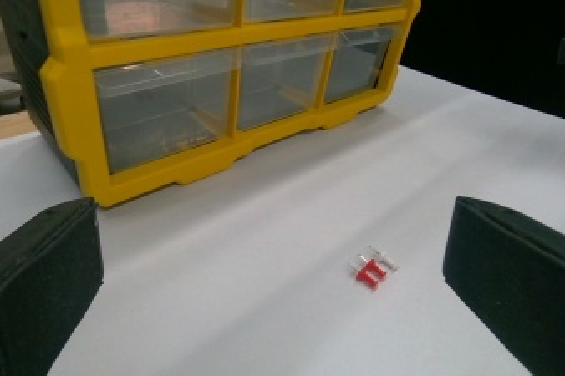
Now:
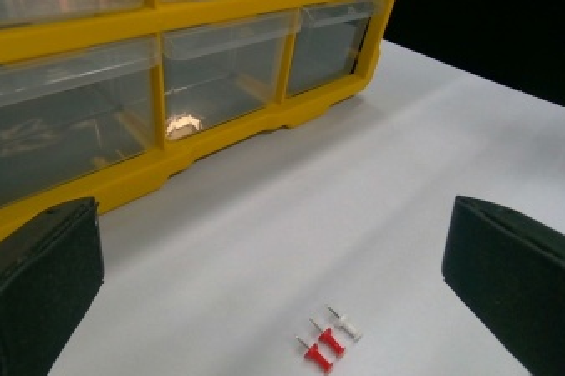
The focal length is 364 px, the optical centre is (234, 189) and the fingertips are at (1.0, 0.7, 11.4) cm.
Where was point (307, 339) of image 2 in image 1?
[357, 267]
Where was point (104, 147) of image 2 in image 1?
[183, 136]
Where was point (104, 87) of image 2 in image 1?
[182, 93]
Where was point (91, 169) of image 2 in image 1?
[176, 150]
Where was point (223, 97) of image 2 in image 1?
[269, 104]
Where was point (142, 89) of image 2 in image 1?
[220, 89]
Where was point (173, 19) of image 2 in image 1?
[251, 35]
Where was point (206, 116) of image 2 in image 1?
[263, 114]
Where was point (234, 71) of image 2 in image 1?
[278, 83]
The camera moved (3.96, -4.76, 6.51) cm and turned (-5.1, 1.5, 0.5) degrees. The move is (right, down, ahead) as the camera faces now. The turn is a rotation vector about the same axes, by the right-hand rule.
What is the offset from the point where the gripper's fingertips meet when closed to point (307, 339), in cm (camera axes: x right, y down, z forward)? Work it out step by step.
Match in image 1: (357, 267)
Lens distortion: small
Without the rotation = (357, 267) rotated by (5.1, -1.5, -0.5) degrees = (345, 232)
Parallax in y = 232 - 339 = -107 px
Pixels from centre = 232 - 189 = 43 px
Depth = (focal length * move down - pixels from centre * move ahead) / parallax = (364 * (-4.76) - 43 * 6.51) / (-107) = (-1732.64 - 279.93) / (-107) = -2012.57 / (-107) = 18.8 cm
Right of the camera = (x - centre x) * depth / focal length = (307 - 234) * 18.8 / 364 = 3.8 cm
Down from the camera = (y - centre y) * depth / focal length = (339 - 189) * 18.8 / 364 = 7.7 cm
From the fingertips = (right, down, depth) - fingertips = (3.8, 7.7, 18.8) - (1.0, 0.7, 11.4) = (2.8, 7.0, 7.4) cm
Between the fingers? no
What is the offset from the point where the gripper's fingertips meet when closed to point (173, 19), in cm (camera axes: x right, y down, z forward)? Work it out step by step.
Match in image 1: (251, 35)
Lens distortion: small
Without the rotation = (251, 35) rotated by (5.1, -1.5, -0.5) degrees = (240, -5)
Parallax in x = 240 - 173 = 67 px
Pixels from centre = 240 - 234 = 6 px
Depth = (focal length * move right - pixels from centre * move ahead) / parallax = (364 * 3.96 - 6 * 6.51) / 67 = (1441.44 - 39.06) / 67 = 1402.38 / 67 = 20.9 cm
Right of the camera = (x - centre x) * depth / focal length = (173 - 234) * 20.9 / 364 = -3.5 cm
Down from the camera = (y - centre y) * depth / focal length = (19 - 189) * 20.9 / 364 = -9.8 cm
From the fingertips = (right, down, depth) - fingertips = (-3.5, -9.8, 20.9) - (1.0, 0.7, 11.4) = (-4.5, -10.5, 9.5) cm
Between the fingers? no
